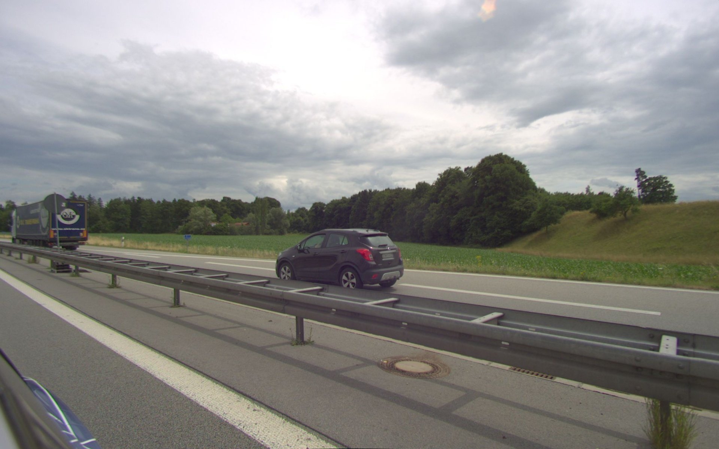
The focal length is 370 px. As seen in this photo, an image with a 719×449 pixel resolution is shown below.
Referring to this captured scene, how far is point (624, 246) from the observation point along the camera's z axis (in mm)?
62805

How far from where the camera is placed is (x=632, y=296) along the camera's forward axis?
8.92m

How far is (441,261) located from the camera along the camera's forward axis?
8.64m

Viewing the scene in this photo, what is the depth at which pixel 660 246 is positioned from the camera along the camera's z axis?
56717 millimetres

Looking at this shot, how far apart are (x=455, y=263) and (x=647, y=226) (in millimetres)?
74917

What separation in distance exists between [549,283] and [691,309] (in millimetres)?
3756

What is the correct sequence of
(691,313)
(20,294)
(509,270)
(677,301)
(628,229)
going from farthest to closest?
1. (628,229)
2. (509,270)
3. (20,294)
4. (677,301)
5. (691,313)

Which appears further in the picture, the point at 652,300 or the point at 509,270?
the point at 509,270

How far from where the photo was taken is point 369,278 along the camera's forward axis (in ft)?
29.9

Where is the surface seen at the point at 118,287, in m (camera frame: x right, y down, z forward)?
(-6.62, 1.77, 10.51)

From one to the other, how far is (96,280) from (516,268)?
48.4ft

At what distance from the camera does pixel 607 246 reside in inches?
2619

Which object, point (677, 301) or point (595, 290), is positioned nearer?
point (677, 301)

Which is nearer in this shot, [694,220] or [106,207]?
[106,207]

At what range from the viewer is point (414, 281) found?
838 cm

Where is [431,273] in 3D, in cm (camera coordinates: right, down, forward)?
(169, 107, 817)

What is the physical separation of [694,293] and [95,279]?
1765 cm

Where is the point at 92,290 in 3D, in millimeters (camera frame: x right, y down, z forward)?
(-6947, 1728, 9937)

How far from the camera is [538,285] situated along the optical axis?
10.8 meters

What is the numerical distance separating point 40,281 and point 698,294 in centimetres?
1795

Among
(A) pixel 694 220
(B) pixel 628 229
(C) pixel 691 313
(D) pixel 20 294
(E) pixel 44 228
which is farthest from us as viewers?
(B) pixel 628 229

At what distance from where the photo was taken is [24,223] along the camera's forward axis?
34.6 m

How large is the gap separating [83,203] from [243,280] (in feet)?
78.8
